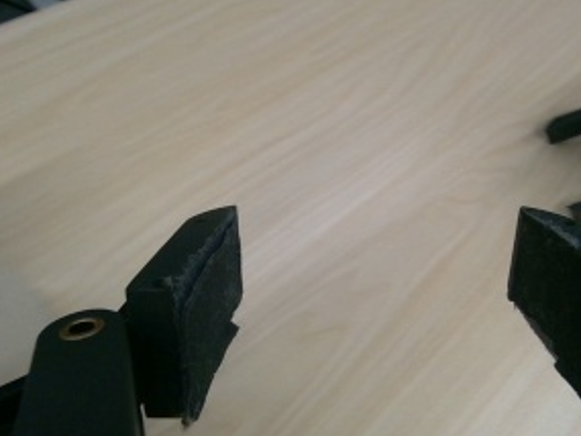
1. In this picture, how far from the camera is the surface at <459, 9>? I need it in millimeters. Tell me briefly.
Close to 416 millimeters.
2. Please determine how far apart the surface at <382, 182> and the surface at <54, 198> are. I need it in millimeters. Tell me briefly.
Just about 221 millimeters.
3. What distance separates the surface at <54, 198> from the camera? I need it in millimeters. Tell me briefly.
Close to 307 millimeters.
4. How far is the surface at <545, 149> from where the picture was taken? I need it in millimeters. Tell me briefly.
Depth: 336 millimeters.
5. The surface at <361, 229> vs the surface at <280, 5>: is the first one nearer the camera?
yes
6. Depth to the surface at <363, 92>, please. I need it in millimeters. Answer in a sentence.
That's 359 millimeters.
7. what is distance between the surface at <363, 92> and the surface at <280, 5>
I need it in millimeters. Tell me briefly.
Approximately 125 millimeters.
